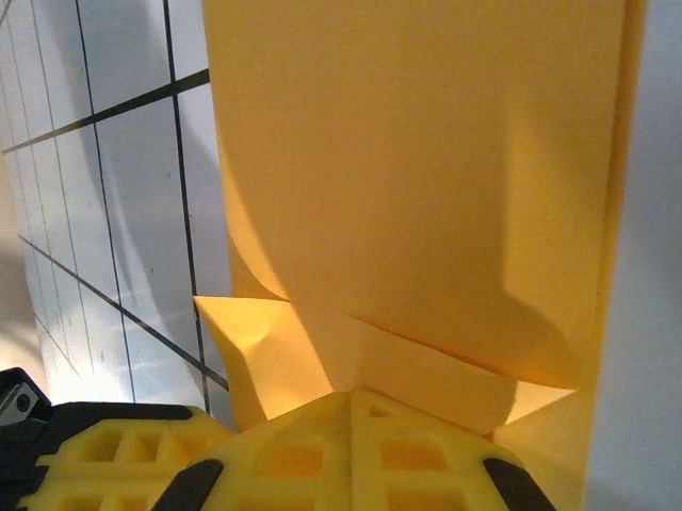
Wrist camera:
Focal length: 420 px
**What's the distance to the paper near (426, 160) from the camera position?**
71 mm

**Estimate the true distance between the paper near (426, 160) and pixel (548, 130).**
20 mm

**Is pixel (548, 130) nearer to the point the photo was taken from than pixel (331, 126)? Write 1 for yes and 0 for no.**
1

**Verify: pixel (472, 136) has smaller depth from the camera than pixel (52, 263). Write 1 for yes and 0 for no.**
1

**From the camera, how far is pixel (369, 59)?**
76 mm

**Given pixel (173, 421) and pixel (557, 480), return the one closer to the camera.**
pixel (557, 480)

